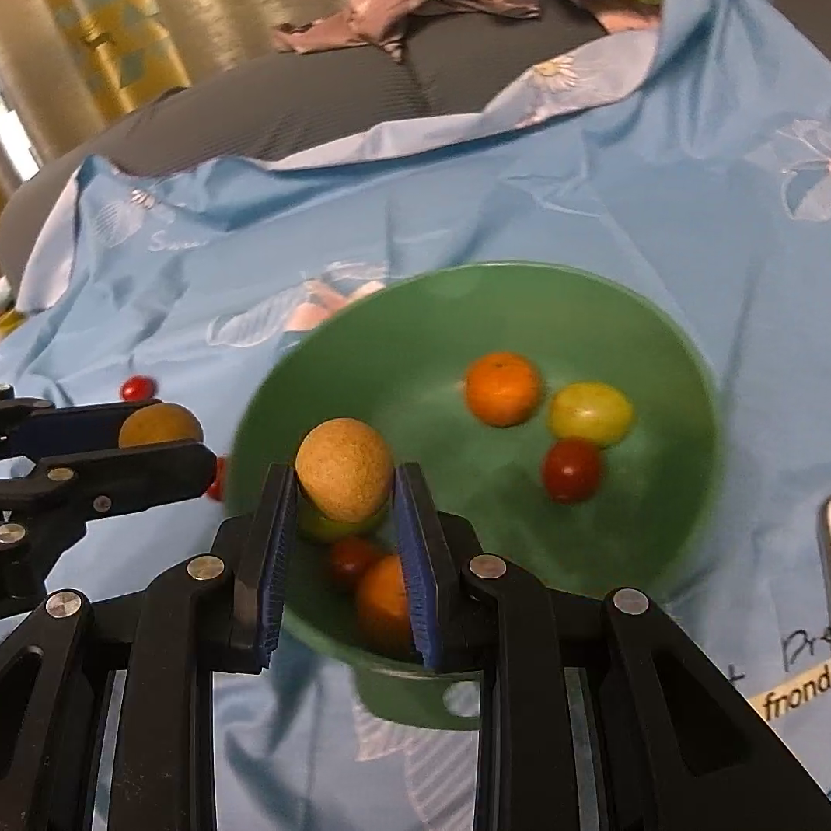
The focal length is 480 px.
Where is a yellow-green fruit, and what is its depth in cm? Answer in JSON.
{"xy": [345, 467], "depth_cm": 11.2}
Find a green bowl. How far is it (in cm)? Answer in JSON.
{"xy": [388, 362], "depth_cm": 27.3}
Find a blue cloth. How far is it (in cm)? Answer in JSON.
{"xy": [729, 190], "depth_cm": 34.7}
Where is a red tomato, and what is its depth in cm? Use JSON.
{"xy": [574, 460], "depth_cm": 19.7}
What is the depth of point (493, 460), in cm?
24.4
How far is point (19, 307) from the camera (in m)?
0.69
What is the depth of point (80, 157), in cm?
64.0
